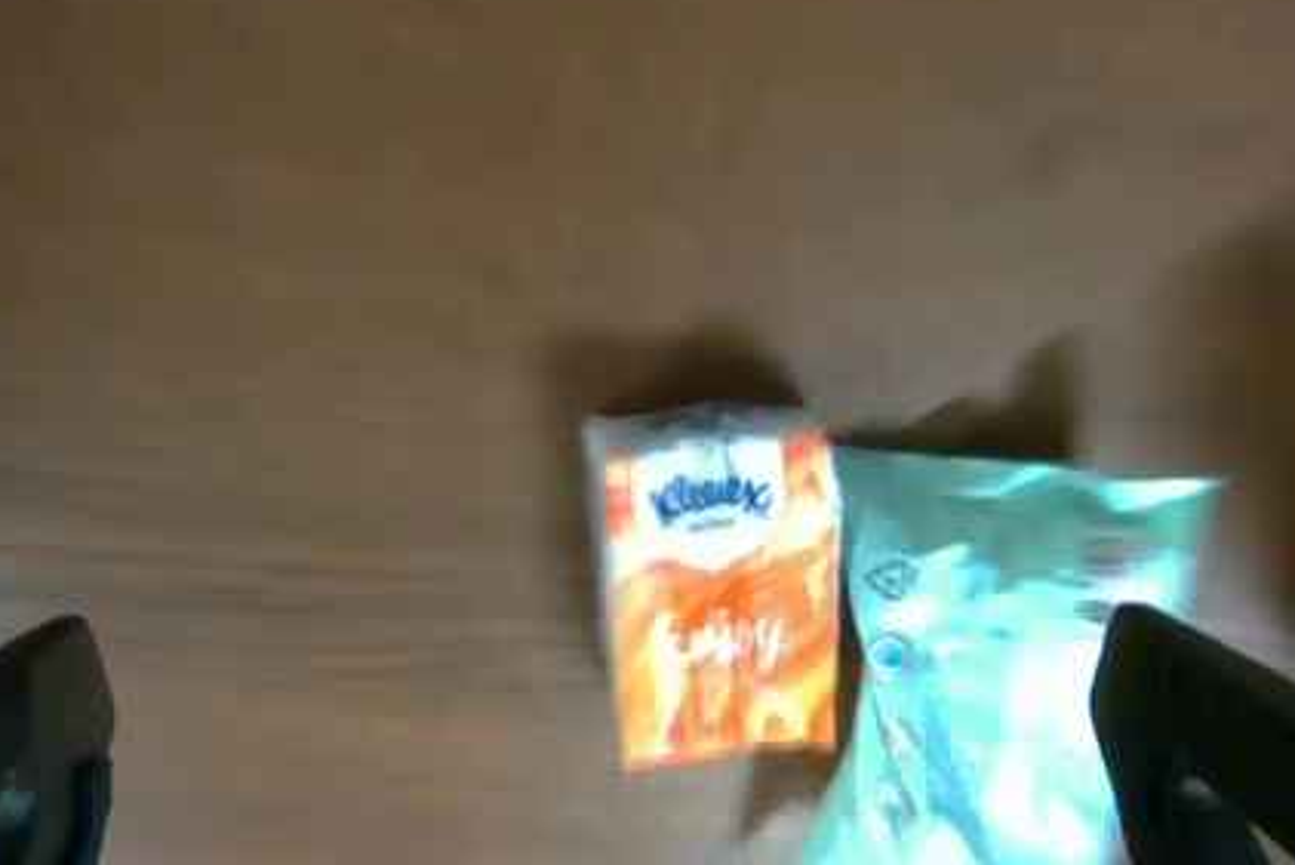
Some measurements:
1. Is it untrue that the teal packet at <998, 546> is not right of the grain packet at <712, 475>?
yes
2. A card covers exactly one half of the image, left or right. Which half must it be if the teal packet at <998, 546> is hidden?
right
